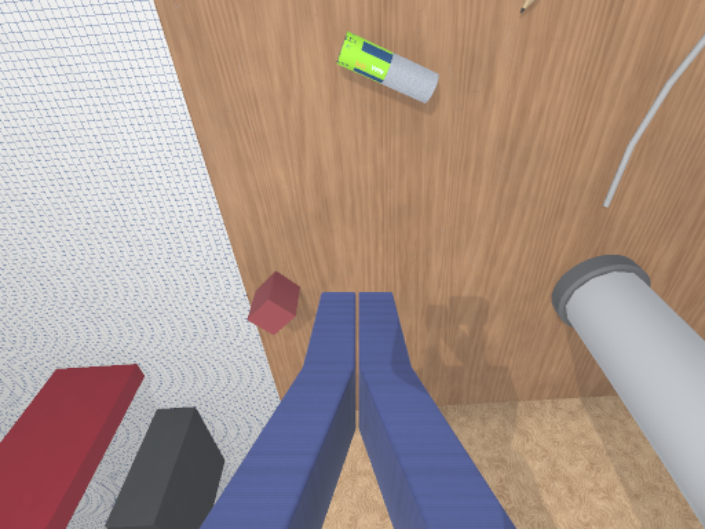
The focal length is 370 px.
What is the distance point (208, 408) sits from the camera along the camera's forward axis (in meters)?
1.614

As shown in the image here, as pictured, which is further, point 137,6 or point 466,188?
point 137,6

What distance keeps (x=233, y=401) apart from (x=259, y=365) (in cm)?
27.4

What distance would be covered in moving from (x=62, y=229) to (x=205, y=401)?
2.872 feet

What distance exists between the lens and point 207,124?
29.5cm

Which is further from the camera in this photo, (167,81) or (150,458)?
(150,458)

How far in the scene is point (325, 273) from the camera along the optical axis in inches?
15.13

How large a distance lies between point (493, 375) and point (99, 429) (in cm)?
130.2

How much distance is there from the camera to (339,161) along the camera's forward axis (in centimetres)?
31.5

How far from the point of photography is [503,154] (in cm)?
31.3

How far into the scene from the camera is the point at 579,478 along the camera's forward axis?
1.466ft

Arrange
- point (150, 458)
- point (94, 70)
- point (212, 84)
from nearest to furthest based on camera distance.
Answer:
point (212, 84), point (94, 70), point (150, 458)

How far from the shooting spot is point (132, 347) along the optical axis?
1.380 meters

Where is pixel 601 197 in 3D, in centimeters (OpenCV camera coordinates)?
(22.5, -6.0, 33.8)

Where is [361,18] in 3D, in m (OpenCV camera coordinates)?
(0.006, -0.168, 0.255)

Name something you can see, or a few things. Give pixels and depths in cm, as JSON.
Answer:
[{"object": "battery", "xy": [387, 68], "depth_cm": 25.5}, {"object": "block", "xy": [274, 303], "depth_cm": 34.9}]

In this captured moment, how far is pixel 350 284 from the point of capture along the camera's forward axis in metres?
0.393

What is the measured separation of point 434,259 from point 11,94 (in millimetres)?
1074
